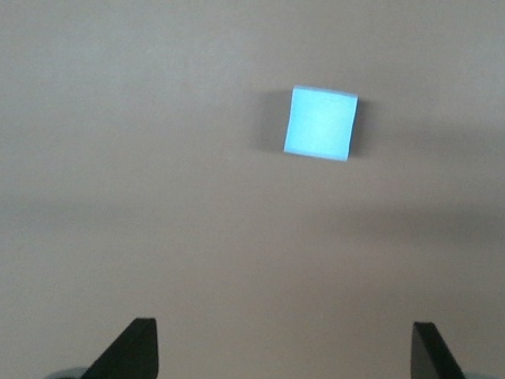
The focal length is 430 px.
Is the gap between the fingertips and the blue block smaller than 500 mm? Yes.
